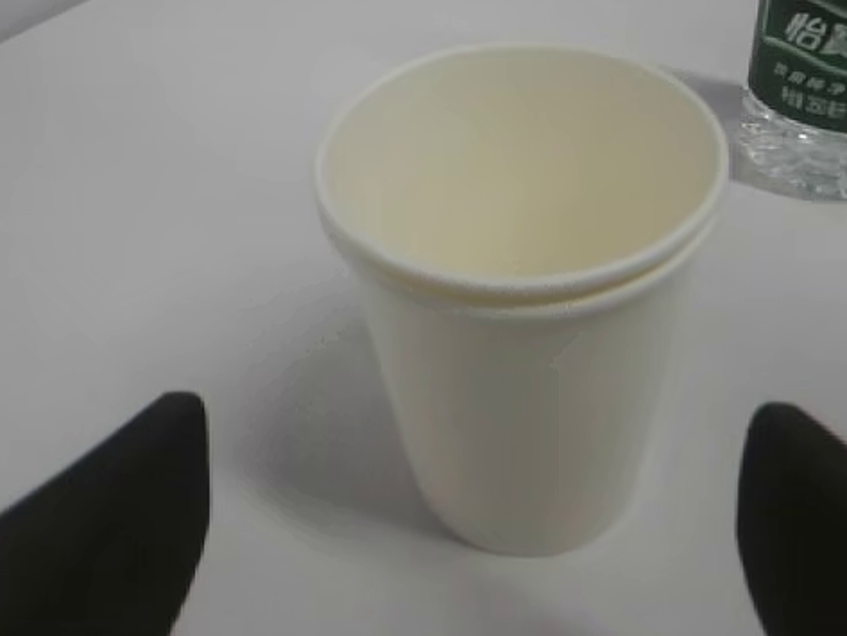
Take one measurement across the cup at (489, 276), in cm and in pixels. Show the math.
Real size ≈ 10.1 cm
Endpoints: (424, 497), (557, 48)
Size in the image = √((557 − 424)² + (497 − 48)²) = 468 px
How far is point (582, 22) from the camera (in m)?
0.387
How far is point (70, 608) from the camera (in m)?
0.081
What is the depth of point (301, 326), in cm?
24.8
